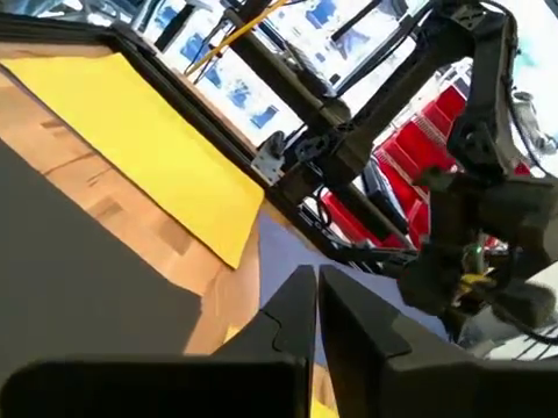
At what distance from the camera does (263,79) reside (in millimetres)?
958

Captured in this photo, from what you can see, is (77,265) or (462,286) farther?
(462,286)

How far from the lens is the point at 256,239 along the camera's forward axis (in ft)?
1.648

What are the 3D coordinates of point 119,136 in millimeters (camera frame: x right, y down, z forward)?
(-179, -81, 418)

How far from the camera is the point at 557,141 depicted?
2743 mm

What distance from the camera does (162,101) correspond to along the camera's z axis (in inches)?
22.29

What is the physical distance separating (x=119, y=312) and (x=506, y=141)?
0.421m

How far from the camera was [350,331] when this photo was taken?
6.8 cm

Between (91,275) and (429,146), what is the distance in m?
2.647

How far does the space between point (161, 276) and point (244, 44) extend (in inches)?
30.07

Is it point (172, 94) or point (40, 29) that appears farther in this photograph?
point (172, 94)

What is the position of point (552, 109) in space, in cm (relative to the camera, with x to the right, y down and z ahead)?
(201.1, -73.1, 277.5)

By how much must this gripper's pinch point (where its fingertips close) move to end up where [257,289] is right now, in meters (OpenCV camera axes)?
(-0.033, 0.071, 0.315)

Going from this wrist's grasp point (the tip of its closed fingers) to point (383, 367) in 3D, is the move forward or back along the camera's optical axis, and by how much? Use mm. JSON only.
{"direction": "back", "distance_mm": 55}

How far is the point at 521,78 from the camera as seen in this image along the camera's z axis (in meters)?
2.757

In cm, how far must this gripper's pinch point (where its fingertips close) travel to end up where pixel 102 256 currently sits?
23.2

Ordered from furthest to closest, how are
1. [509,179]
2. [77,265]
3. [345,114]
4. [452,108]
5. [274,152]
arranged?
[452,108] → [345,114] → [274,152] → [509,179] → [77,265]

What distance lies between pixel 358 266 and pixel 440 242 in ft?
0.831

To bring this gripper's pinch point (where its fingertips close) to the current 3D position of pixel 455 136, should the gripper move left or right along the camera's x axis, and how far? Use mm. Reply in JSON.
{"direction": "right", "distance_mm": 194}

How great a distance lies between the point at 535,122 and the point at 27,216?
2.882 m

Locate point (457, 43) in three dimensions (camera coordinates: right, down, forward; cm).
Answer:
(25.2, -23.5, 53.5)

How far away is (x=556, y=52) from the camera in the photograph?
105.59 inches

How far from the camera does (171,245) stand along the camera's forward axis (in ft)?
1.193

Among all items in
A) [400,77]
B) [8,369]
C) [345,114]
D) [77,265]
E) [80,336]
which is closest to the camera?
[8,369]

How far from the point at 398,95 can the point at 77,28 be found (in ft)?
1.500

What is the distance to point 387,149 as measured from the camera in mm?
2643

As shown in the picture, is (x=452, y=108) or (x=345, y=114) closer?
(x=345, y=114)
